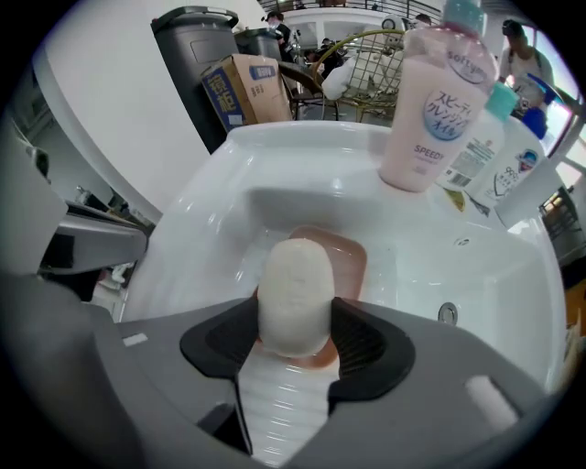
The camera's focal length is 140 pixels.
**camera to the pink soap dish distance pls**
139 millimeters from the camera.

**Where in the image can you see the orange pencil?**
I don't see the orange pencil anywhere in the frame.

